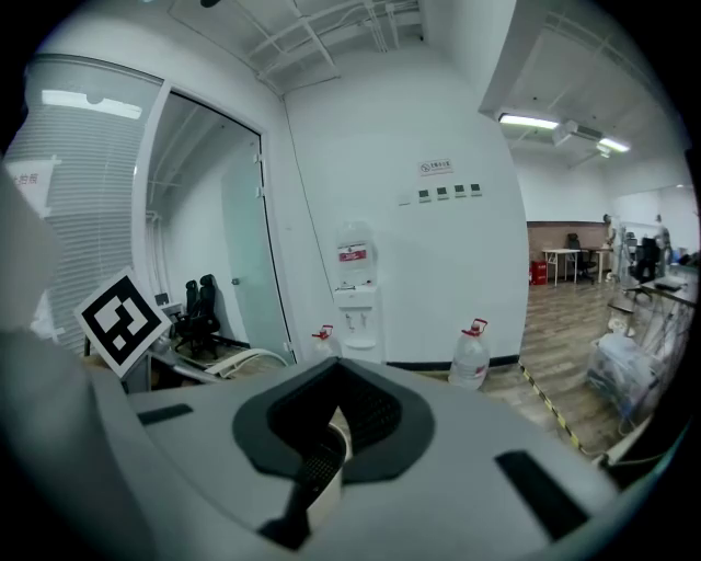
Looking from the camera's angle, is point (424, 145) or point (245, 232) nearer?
point (424, 145)

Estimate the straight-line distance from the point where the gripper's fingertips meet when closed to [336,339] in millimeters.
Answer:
1210

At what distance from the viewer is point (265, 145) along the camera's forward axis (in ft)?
3.461

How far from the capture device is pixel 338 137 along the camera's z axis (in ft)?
3.584

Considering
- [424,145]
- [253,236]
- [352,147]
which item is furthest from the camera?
[253,236]

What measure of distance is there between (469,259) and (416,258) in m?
0.367

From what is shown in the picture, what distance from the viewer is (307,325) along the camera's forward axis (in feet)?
4.531

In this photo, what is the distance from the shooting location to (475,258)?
3.144 ft

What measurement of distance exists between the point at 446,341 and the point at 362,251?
0.937 meters

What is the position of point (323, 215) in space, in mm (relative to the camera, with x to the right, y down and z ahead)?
(-199, -506, 1260)

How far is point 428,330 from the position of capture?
1.154 m

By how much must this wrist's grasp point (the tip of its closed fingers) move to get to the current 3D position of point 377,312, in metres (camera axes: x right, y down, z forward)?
(0.191, 0.166, 0.937)

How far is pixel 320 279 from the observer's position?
4.416 feet

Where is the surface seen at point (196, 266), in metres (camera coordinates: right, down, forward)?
(-2.355, -0.188, 2.029)

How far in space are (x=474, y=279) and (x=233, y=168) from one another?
7.527ft

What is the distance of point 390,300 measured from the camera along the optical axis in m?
1.214

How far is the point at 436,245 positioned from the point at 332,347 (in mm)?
1032

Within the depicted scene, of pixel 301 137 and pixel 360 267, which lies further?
pixel 301 137

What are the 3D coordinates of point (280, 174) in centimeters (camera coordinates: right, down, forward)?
(-56.5, -87.0, 119.4)

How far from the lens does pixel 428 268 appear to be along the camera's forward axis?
1.083m

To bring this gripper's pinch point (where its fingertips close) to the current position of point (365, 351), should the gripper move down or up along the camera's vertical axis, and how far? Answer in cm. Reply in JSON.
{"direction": "down", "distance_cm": 43.6}

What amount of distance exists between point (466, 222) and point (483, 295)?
1.703 feet

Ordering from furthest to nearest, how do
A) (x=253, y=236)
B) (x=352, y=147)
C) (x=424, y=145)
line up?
1. (x=253, y=236)
2. (x=352, y=147)
3. (x=424, y=145)

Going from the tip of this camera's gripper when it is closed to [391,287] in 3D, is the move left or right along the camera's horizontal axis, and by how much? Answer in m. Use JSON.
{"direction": "right", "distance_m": 0.322}

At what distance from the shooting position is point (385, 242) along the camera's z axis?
45.34 inches

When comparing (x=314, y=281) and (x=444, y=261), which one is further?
(x=314, y=281)

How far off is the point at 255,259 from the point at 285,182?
2.278ft
